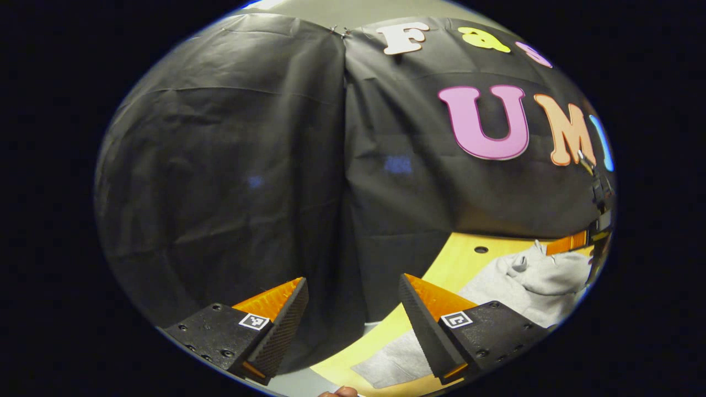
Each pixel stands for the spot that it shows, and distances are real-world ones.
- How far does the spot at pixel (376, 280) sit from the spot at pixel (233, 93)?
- around 945 mm
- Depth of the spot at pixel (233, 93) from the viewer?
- around 263 mm
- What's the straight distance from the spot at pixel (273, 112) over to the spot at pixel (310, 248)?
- around 439 mm
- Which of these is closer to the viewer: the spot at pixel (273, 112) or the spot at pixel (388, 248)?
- the spot at pixel (273, 112)
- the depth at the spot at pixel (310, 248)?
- around 489 mm
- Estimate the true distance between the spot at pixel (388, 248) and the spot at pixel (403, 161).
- around 402 mm
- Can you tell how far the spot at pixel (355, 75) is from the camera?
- around 598 mm
